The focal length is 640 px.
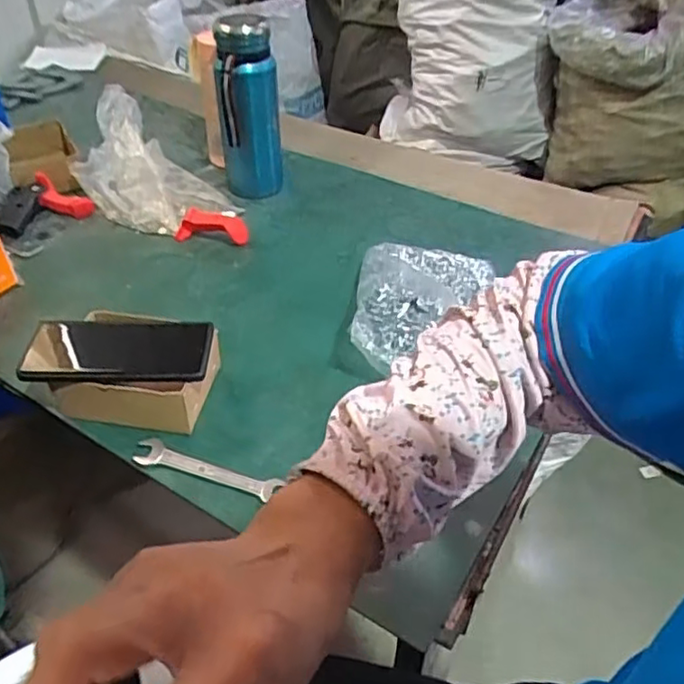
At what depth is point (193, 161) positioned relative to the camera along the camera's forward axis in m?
0.882

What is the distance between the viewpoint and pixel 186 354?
0.549 metres

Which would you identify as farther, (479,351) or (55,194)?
(55,194)

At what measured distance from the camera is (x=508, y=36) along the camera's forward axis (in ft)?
3.852

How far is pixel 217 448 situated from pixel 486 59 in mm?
1074

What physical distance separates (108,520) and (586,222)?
3.296 ft

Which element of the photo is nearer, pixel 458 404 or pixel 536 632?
pixel 458 404

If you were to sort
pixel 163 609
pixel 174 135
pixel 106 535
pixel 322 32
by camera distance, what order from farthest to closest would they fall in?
pixel 322 32
pixel 106 535
pixel 174 135
pixel 163 609

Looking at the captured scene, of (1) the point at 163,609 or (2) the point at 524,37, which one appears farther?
(2) the point at 524,37

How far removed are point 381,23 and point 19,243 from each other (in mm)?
1023

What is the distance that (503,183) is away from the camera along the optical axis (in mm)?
931

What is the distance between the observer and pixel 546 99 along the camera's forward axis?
4.534ft

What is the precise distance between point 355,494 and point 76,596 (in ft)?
3.856

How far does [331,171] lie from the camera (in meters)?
0.941

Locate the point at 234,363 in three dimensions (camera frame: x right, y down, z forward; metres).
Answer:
(-0.109, 0.021, 0.643)

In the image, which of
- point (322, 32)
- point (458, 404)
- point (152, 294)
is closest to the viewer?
point (458, 404)

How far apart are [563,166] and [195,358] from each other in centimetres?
122.9

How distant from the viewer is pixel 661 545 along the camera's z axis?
4.472 feet

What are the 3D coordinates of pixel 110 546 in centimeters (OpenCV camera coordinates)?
(-45.3, 40.0, 124.7)

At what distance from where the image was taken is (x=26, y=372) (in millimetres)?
513

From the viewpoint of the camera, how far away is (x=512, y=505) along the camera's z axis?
1.709 feet

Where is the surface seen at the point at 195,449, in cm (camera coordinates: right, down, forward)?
(-12.6, 9.3, 54.8)

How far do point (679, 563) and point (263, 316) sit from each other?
3.701 ft
